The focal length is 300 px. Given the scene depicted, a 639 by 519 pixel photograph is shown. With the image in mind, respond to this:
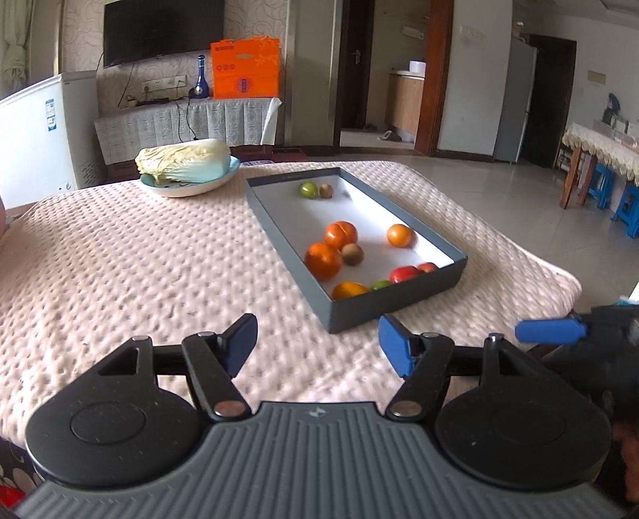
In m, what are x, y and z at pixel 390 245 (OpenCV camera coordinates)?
(0.096, -0.007, 0.391)

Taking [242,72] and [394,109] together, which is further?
[394,109]

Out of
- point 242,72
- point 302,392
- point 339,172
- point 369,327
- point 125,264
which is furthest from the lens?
point 242,72

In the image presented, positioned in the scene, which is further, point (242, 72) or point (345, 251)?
point (242, 72)

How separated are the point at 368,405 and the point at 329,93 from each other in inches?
92.48

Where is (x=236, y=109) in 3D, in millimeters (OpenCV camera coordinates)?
(-495, -848, 1605)

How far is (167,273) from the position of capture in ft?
1.051

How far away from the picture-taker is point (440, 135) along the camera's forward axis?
249.3cm

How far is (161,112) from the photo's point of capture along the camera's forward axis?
4.907ft

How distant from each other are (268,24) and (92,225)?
2.034 m

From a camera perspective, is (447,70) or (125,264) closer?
(125,264)

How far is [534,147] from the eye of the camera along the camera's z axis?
3041 millimetres

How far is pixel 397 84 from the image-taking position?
3.027 metres

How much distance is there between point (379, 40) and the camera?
113.04 inches

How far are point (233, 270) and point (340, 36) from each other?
2190 mm

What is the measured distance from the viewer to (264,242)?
1.272 feet

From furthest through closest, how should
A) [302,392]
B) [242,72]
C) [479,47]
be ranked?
1. [479,47]
2. [242,72]
3. [302,392]

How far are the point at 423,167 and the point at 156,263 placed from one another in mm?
2389

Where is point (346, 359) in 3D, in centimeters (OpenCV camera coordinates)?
(2.3, 9.2, 24.0)

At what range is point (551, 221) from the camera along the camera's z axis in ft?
5.736

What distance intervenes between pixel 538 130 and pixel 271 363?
4.299 metres

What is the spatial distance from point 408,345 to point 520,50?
3617 mm

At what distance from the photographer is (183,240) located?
37.9 centimetres
